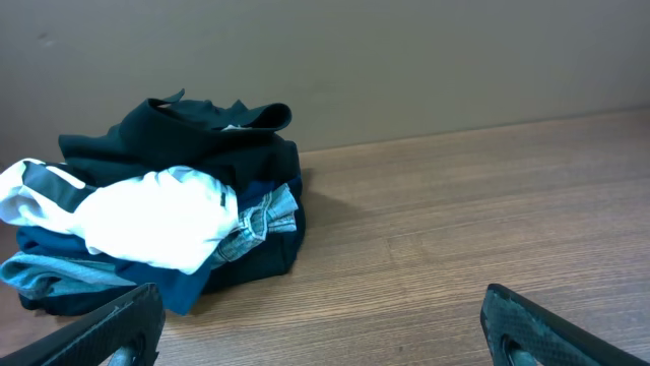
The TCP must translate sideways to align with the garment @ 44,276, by 26.5 centimetres to the left.
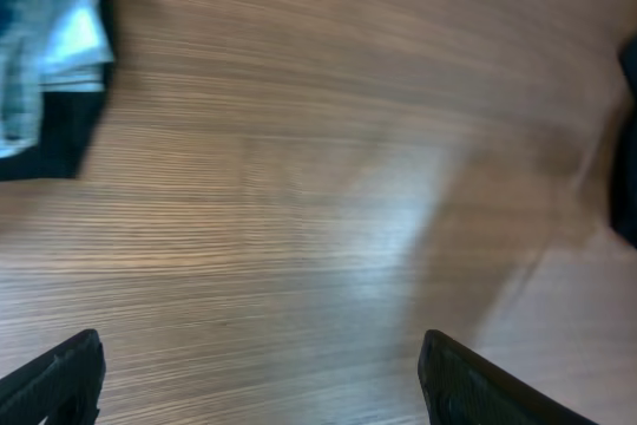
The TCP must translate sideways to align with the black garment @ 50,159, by 12.5 centimetres to the left.
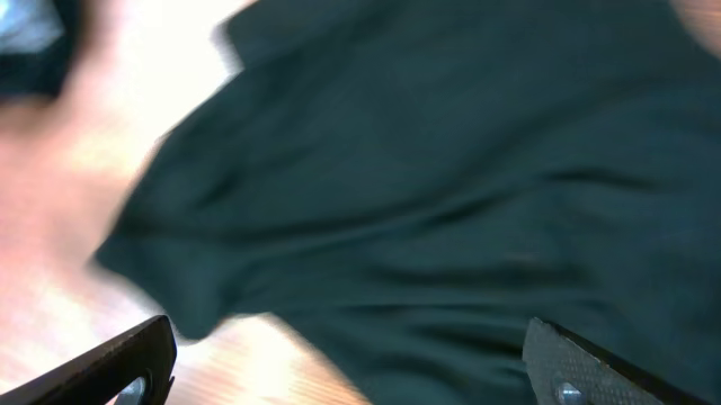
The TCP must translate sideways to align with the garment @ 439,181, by 6.3 centimetres to the right.
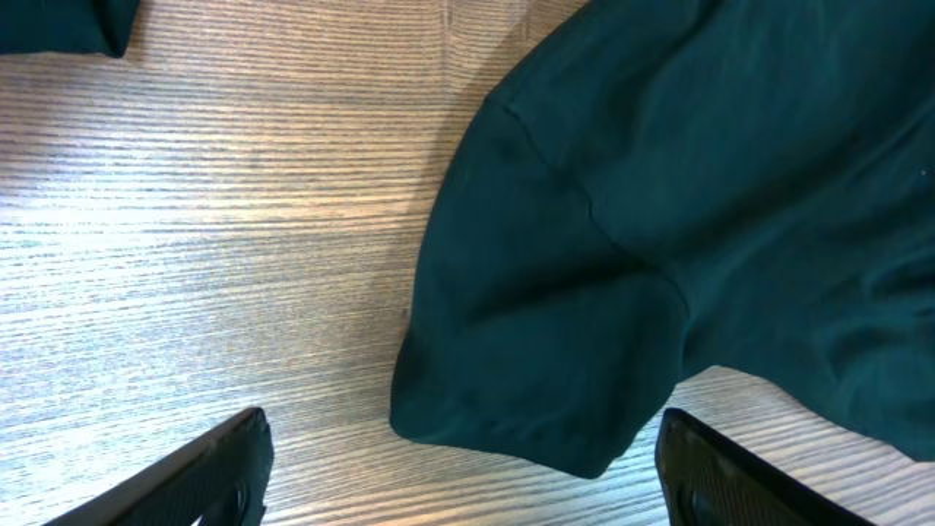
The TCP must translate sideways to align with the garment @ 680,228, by 11.2 centimetres to the right.
